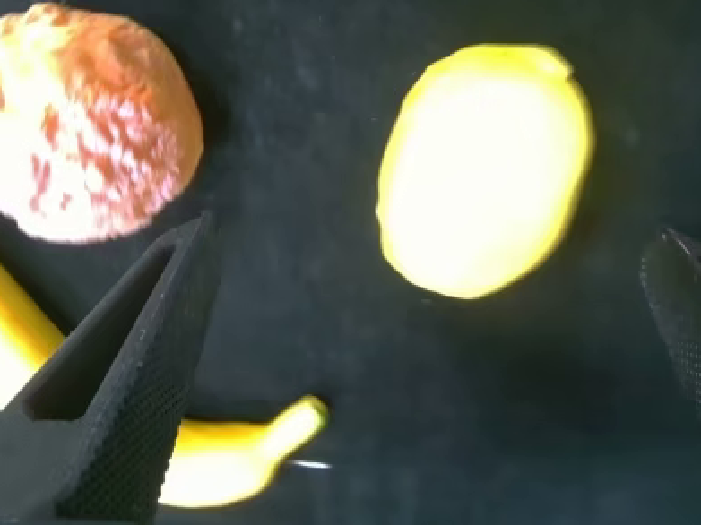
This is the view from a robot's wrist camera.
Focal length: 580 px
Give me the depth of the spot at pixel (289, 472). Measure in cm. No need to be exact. 28 cm
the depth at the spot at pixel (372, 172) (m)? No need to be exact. 0.21 m
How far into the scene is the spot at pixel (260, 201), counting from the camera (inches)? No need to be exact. 9 in
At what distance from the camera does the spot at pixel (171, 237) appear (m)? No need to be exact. 0.12 m
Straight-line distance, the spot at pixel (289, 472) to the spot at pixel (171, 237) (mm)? 195 mm
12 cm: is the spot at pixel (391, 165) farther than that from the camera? yes
